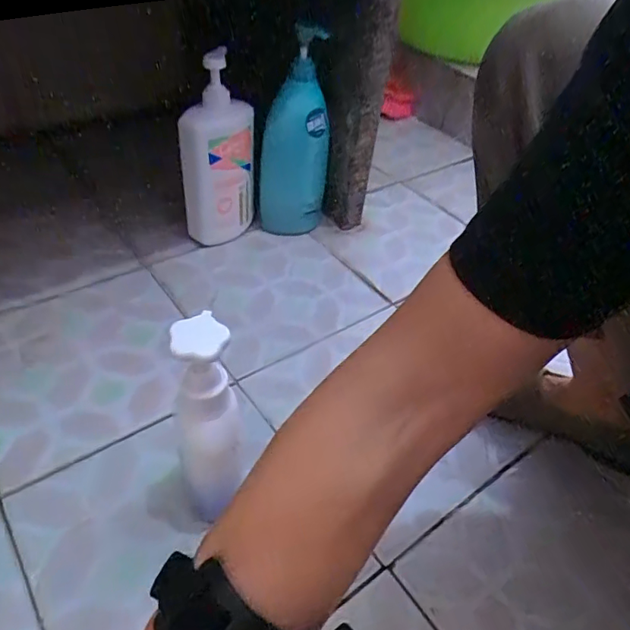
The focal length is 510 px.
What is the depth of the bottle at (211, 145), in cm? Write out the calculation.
Edge pixels: (216, 48), (216, 245)
Real span: about 26.3 cm
Apparent span = 245 - 48 = 197 px
Distance from the camera = focal length * real span / apparent span = 510 * 26.3 / 197 = 68.1 cm
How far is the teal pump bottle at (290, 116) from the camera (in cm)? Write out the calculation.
Edge pixels: (307, 24), (286, 235)
Real span: about 29.4 cm
Apparent span = sqrt((307 - 286)^2 + (235 - 24)^2) = 212 px
Distance from the camera = focal length * real span / apparent span = 510 * 29.4 / 212 = 70.7 cm
